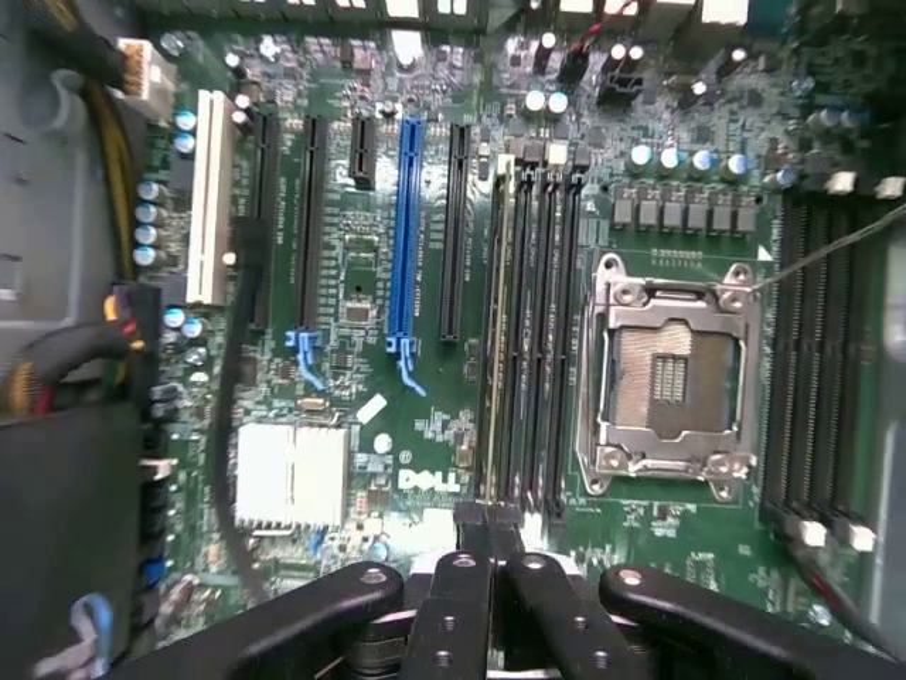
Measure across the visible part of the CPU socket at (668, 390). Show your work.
Physical size ≈ 8.3 cm
Opposite edges: (664, 476), (674, 280)
Size in the image = √((674 − 664)² + (476 − 280)²) = 196 px
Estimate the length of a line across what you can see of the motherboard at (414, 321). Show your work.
Physical size ≈ 30.6 cm
Opposite edges: (164, 325), (877, 314)
Size in the image = √((877 − 164)² + (325 − 314)²) = 713 px
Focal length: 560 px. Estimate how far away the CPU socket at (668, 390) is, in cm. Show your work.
Depth = focal length × physical size ÷ size in the image = 560 × 8.3 ÷ 196 = 23.7 cm
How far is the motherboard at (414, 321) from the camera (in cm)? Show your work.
Depth = focal length × physical size ÷ size in the image = 560 × 30.6 ÷ 713 = 24.0 cm
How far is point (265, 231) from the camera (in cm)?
22.3
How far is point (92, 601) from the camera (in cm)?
18.5
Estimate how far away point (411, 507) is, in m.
0.241
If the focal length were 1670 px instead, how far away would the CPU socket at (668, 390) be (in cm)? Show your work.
Depth = focal length × physical size ÷ size in the image = 1670 × 8.3 ÷ 196 = 70.7 cm
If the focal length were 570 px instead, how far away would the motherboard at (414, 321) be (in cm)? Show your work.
Depth = focal length × physical size ÷ size in the image = 570 × 30.6 ÷ 713 = 24.5 cm
